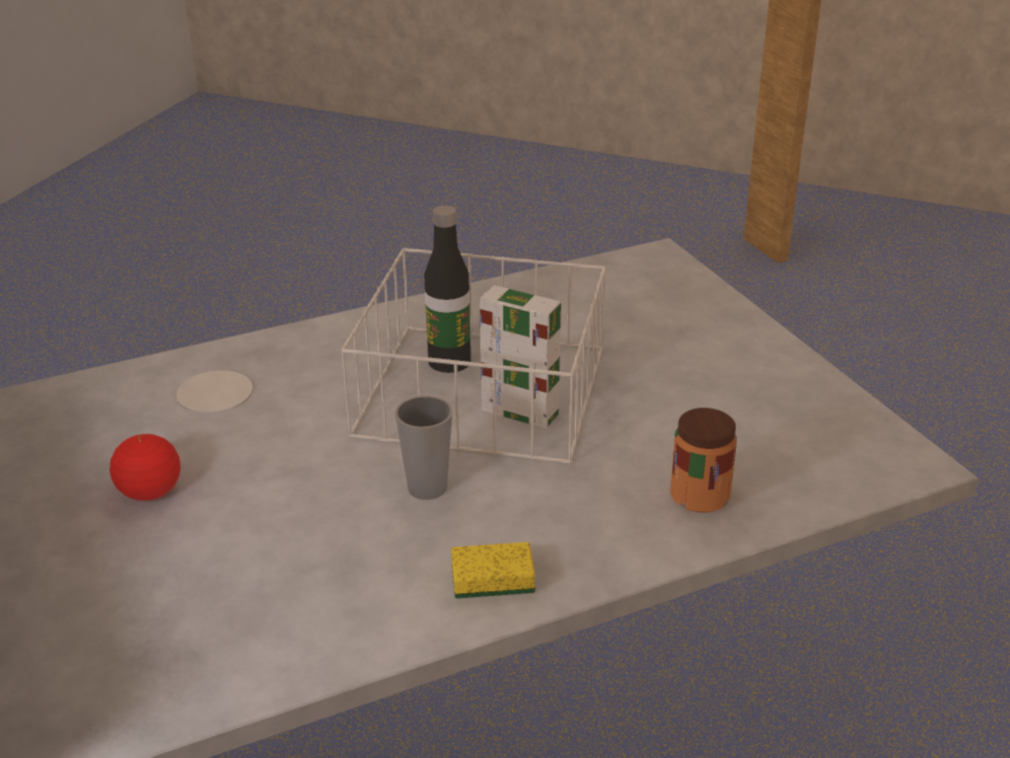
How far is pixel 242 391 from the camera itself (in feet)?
5.56

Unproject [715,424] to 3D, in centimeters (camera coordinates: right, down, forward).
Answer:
(24.1, 5.2, 144.1)

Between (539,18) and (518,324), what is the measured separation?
10.196ft

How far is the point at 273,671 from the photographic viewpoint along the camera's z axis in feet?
4.17

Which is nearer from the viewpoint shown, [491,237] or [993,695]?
[993,695]

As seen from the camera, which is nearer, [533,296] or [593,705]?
[533,296]

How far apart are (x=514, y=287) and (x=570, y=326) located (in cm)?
14.3

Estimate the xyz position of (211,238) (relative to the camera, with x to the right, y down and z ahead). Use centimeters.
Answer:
(-93.8, -44.9, 402.7)

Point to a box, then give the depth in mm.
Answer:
(524, 344), 1571 mm

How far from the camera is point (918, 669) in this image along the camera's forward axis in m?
2.44

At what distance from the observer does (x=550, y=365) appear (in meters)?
1.58

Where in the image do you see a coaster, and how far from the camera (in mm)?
[214, 392], 1693 mm

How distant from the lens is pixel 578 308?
1.89 m

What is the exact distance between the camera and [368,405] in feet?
5.47

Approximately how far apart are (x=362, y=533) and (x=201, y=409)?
0.34 meters

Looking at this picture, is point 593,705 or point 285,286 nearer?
point 593,705

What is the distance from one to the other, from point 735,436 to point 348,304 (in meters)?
2.34

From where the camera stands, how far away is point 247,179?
14.485ft

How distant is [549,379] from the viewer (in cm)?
159.1
